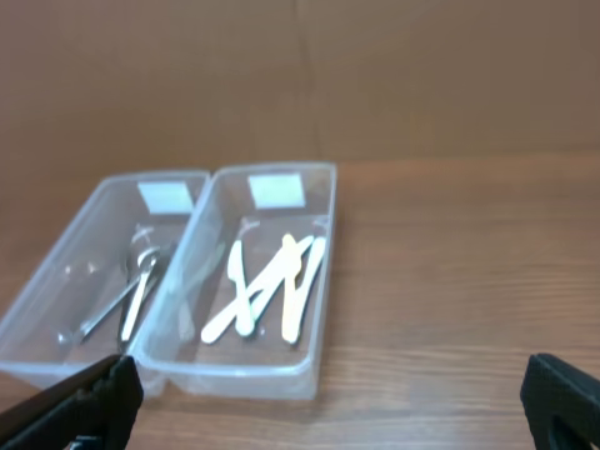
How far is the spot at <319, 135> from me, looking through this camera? 723 mm
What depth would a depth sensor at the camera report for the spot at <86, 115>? 752 mm
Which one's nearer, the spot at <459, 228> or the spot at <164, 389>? the spot at <164, 389>
